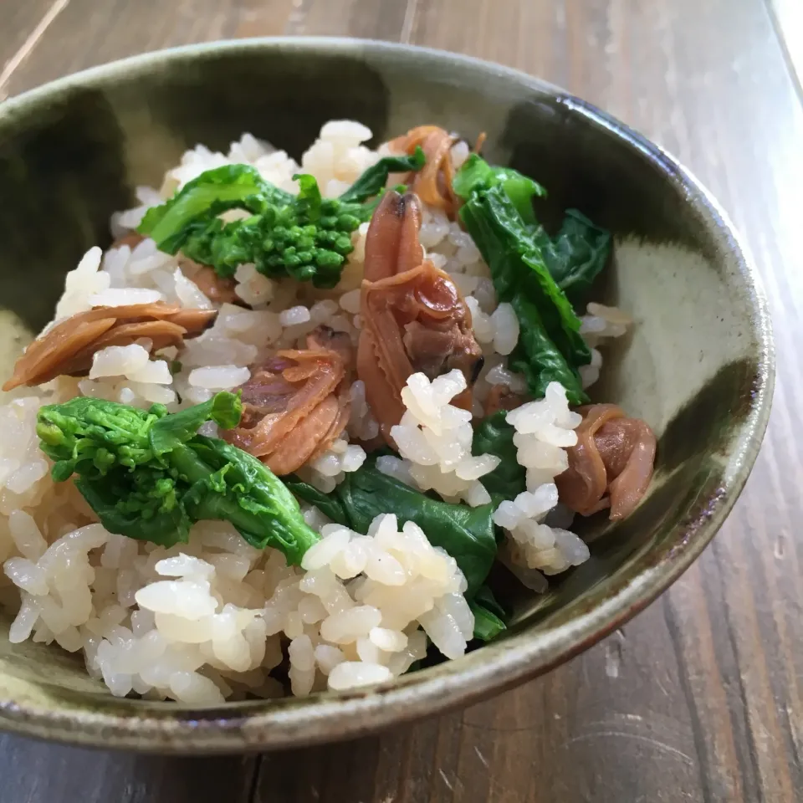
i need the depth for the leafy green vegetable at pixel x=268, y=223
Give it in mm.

Roughly 184 millimeters.

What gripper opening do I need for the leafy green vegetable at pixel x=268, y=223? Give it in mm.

I'd put it at 18 millimeters.

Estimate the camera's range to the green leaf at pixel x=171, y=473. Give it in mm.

I'd estimate 156 millimeters.

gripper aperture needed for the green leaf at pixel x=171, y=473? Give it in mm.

21 millimeters, roughly.

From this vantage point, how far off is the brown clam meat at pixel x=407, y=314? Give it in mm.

Roughly 174 millimeters.

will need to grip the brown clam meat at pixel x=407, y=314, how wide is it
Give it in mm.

Maybe 16 millimeters.

